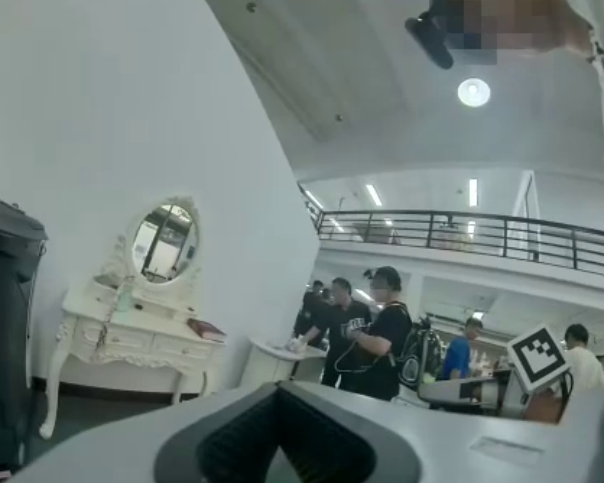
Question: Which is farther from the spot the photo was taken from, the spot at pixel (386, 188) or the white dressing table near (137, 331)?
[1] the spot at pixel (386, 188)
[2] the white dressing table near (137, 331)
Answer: [1]

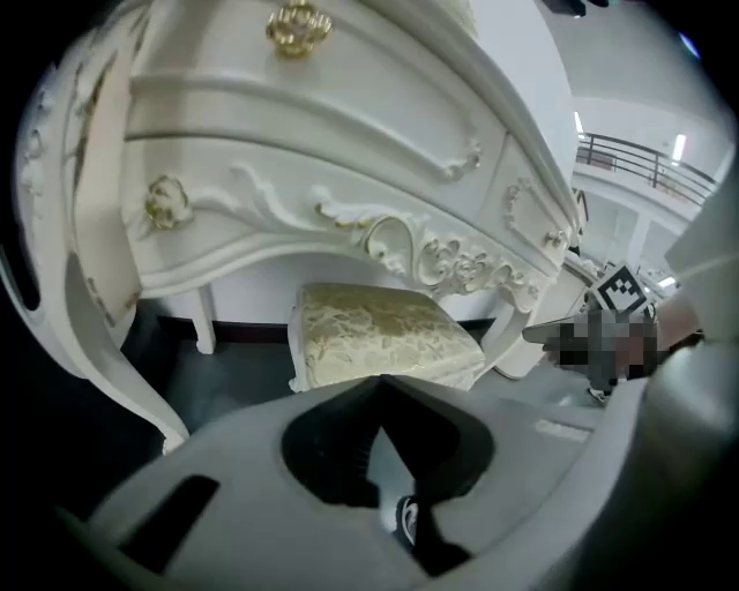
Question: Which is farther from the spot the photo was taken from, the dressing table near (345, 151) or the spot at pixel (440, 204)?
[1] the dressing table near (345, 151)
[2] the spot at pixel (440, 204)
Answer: [2]

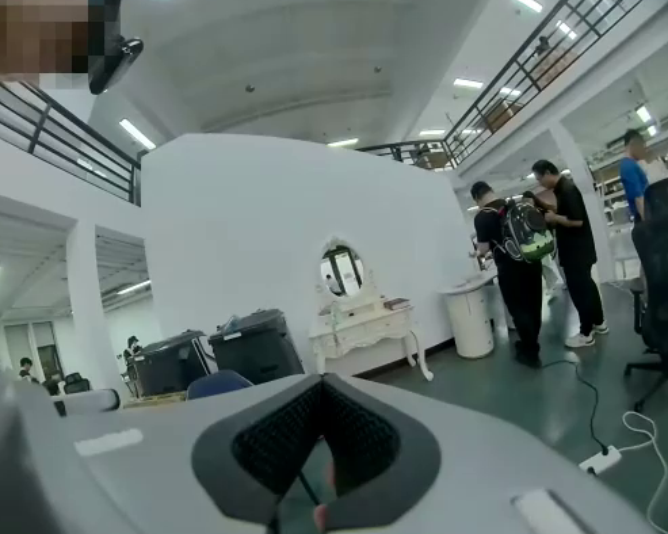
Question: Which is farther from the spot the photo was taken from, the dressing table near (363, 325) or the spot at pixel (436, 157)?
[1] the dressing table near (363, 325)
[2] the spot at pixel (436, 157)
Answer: [2]

